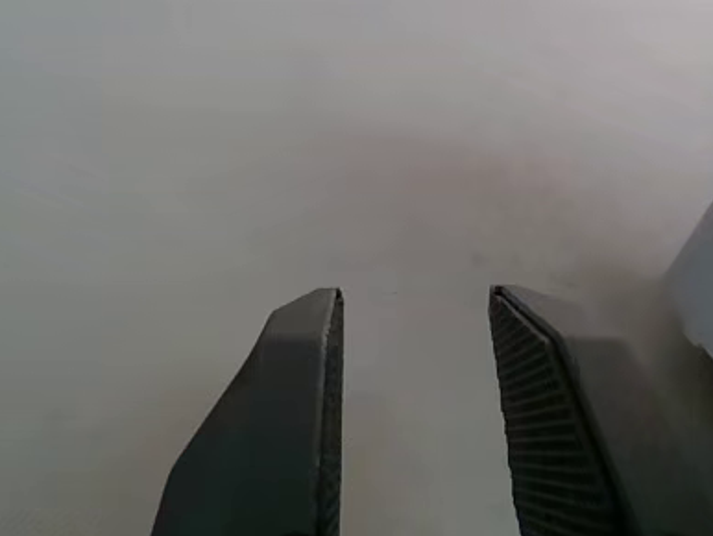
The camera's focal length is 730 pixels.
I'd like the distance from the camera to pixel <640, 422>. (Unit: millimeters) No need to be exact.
66 mm
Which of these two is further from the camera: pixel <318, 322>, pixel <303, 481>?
pixel <318, 322>
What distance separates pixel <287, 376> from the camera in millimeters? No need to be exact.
73 mm
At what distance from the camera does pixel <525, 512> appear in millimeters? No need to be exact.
82 mm
